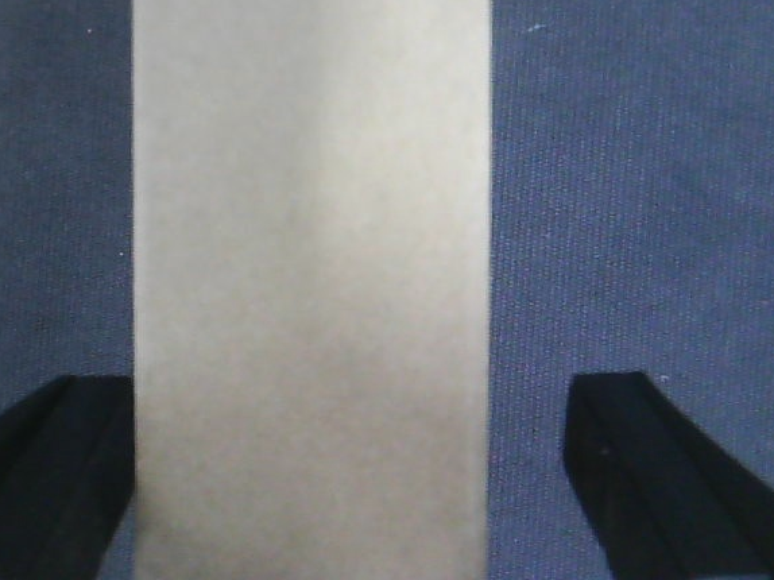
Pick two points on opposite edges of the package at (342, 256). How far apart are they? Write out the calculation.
Actual span ~ 5.0 cm
Opposite edges: (134, 256), (488, 256)
Span in pixels = 488 - 134 = 354 px
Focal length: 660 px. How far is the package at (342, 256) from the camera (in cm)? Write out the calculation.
Depth = focal length * actual span / span in pixels = 660 * 5.0 / 354 = 9.3 cm
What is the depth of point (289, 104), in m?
0.094
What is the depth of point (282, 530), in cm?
9.1
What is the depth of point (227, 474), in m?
0.092
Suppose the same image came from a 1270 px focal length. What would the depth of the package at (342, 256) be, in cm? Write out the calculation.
Depth = focal length * actual span / span in pixels = 1270 * 5.0 / 354 = 17.9 cm
